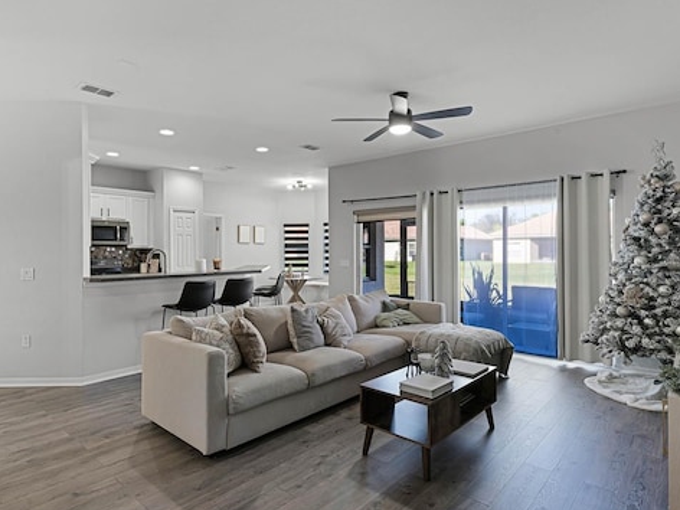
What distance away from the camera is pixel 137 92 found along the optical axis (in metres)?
4.04

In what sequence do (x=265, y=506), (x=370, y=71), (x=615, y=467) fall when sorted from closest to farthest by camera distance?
(x=265, y=506) → (x=615, y=467) → (x=370, y=71)

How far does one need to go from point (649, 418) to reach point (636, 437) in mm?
485

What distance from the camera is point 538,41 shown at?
3.15 meters

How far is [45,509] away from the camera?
2.20 m

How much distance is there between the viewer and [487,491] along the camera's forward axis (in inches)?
96.3

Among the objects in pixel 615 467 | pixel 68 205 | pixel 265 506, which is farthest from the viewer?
pixel 68 205

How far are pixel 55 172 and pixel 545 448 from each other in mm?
4912

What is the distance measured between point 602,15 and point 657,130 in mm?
2483

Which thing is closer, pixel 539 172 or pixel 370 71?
pixel 370 71

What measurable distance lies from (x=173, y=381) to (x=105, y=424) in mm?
846

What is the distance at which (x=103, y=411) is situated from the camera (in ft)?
11.7

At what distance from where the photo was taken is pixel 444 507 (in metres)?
2.28

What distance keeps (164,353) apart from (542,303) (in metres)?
4.41

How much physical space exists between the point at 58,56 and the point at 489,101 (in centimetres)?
382

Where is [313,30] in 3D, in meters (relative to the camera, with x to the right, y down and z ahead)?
(-0.18, -1.50, 2.91)

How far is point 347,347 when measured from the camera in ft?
13.3

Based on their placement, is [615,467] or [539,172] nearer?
[615,467]

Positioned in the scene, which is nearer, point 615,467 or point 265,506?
point 265,506

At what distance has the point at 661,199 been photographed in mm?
4121

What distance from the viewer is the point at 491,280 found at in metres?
5.84

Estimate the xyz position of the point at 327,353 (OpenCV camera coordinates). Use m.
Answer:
(-0.11, 0.85, 3.71)

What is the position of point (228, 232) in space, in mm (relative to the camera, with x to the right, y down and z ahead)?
(-2403, -473, 9195)
